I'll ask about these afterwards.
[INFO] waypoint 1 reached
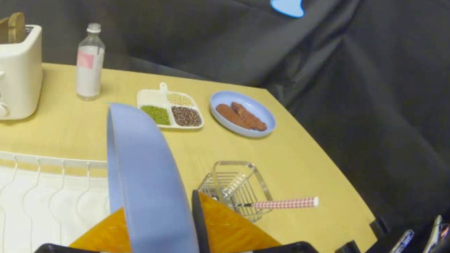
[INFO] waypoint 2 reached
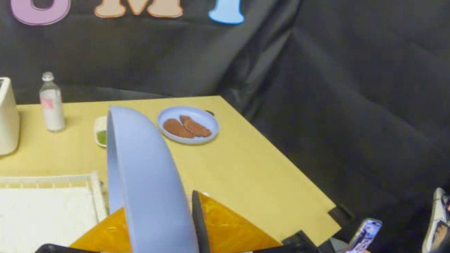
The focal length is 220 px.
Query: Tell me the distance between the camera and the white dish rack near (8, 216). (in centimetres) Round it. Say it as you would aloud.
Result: twenty-five centimetres
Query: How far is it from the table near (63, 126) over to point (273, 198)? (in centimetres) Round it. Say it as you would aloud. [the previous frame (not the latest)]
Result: forty-eight centimetres
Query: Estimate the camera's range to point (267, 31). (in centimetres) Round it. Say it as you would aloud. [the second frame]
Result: one hundred seven centimetres
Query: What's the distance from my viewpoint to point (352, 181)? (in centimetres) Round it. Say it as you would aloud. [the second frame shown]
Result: ninety-four centimetres
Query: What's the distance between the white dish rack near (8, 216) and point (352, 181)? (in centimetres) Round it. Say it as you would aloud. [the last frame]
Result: one hundred twenty-five centimetres
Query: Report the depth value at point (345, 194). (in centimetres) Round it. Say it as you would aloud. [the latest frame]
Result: ninety-six centimetres
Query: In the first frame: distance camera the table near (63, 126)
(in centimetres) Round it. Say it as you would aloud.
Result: thirty-eight centimetres
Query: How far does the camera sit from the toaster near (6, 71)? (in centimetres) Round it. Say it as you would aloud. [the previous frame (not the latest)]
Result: twenty-four centimetres
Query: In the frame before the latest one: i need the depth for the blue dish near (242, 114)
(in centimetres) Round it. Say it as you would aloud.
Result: sixty-six centimetres
